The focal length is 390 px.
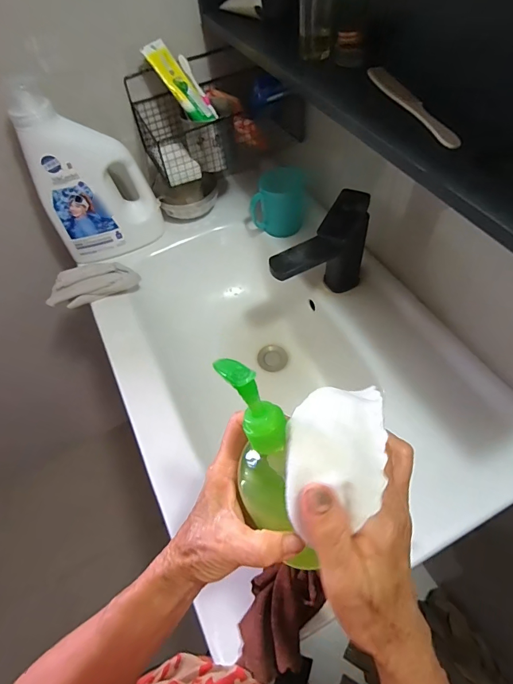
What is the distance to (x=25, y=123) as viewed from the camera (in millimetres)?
549

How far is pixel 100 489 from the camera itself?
56.61 inches

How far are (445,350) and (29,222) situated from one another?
0.90 meters

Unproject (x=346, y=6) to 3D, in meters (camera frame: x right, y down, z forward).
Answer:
(0.108, -0.401, 0.462)

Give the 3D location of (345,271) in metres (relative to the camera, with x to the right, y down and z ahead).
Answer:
(0.144, -0.114, 0.623)

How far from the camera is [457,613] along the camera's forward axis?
977 millimetres

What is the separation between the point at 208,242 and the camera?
76.7cm

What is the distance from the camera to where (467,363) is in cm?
55.9

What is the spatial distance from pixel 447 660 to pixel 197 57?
4.699 feet

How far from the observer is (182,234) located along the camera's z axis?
788 millimetres

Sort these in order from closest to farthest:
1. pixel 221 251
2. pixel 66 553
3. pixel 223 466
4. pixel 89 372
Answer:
1. pixel 223 466
2. pixel 221 251
3. pixel 89 372
4. pixel 66 553

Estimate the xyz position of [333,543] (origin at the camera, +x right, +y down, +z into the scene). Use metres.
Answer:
(0.041, 0.106, 0.204)

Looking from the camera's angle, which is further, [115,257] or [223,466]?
[115,257]

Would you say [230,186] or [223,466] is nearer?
[223,466]

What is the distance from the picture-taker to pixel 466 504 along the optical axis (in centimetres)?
45.6

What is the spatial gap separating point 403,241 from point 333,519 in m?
0.56

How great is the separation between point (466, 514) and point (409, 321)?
289mm

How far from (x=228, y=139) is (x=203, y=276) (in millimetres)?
253

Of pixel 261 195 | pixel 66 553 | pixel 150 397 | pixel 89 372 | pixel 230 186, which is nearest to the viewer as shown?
pixel 150 397

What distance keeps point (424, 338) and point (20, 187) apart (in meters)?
0.88

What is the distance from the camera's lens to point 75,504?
1440 millimetres

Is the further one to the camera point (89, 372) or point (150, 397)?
point (89, 372)

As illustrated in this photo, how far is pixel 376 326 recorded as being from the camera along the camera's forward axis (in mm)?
646
